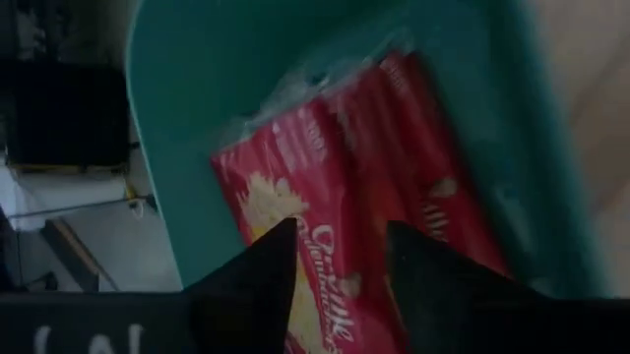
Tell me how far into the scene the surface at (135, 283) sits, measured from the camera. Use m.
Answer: I'd say 2.354m.
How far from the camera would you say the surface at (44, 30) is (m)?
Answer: I'd estimate 2.021m.
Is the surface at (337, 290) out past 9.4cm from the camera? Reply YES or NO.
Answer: YES
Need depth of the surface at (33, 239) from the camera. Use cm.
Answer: Roughly 352.5cm from the viewpoint.
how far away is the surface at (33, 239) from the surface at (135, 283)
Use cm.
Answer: About 216.2cm apart.
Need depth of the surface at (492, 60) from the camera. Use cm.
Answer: Depth: 17.4cm.
